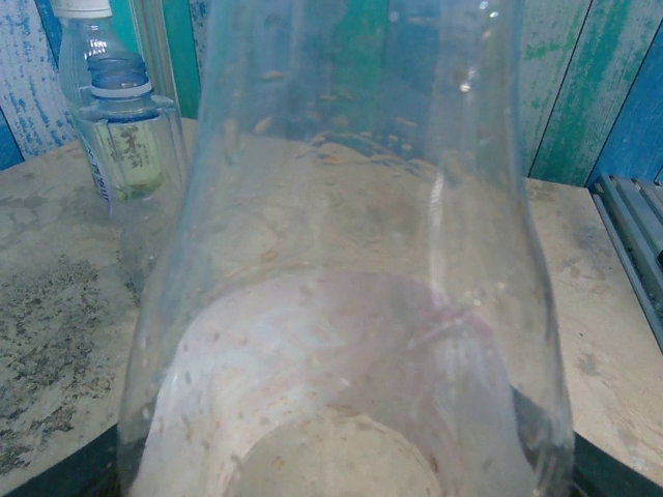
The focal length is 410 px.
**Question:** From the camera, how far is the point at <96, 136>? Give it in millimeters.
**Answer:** Roughly 221 mm.

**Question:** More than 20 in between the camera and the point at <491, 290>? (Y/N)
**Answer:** N.

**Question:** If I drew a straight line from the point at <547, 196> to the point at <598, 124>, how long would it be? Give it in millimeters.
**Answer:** Roughly 140 mm.

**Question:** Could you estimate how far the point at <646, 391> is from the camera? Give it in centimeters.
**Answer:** Roughly 28.0 cm.

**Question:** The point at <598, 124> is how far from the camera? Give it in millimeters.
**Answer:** Roughly 551 mm.

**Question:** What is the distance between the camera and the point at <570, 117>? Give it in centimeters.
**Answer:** Roughly 55.6 cm.

